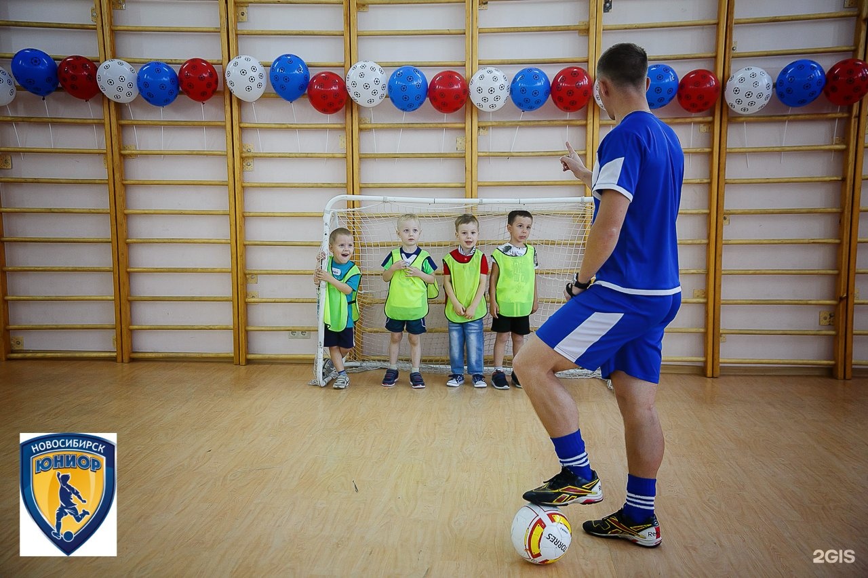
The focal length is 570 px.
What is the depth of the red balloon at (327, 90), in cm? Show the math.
Edge pixels: (327, 70), (327, 114)
Real size ≈ 33.4 cm
Size in pixels = 114 - 70 = 44 px
Distance = focal length × real size / size in pixels = 570 × 33.4 / 44 = 432.7 cm
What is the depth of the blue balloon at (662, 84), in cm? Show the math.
Edge pixels: (660, 63), (660, 108)
Real size ≈ 32.3 cm
Size in pixels = 108 - 63 = 45 px
Distance = focal length × real size / size in pixels = 570 × 32.3 / 45 = 409.1 cm
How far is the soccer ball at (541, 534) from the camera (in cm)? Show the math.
Edge pixels: (510, 534), (571, 534)
Real size ≈ 20.1 cm
Size in pixels = 571 - 510 = 61 px
Distance = focal length × real size / size in pixels = 570 × 20.1 / 61 = 187.8 cm
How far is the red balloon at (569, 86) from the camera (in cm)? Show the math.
Edge pixels: (571, 66), (571, 112)
Real size ≈ 34.5 cm
Size in pixels = 112 - 66 = 46 px
Distance = focal length × real size / size in pixels = 570 × 34.5 / 46 = 427.5 cm
